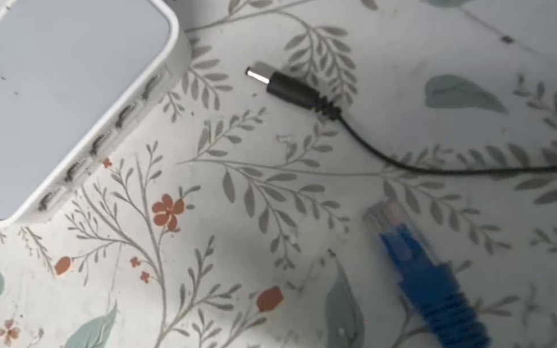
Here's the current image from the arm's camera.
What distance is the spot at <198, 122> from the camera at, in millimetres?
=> 151
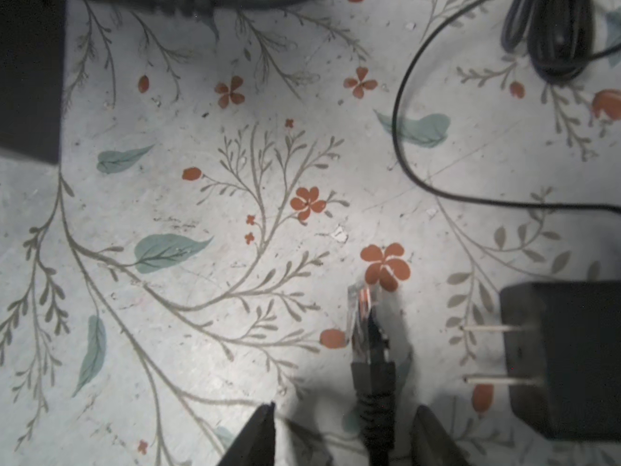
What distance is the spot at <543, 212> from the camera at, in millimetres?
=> 98
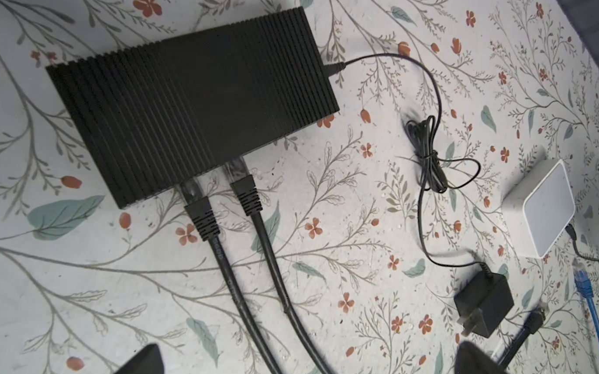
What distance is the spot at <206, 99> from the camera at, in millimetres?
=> 162
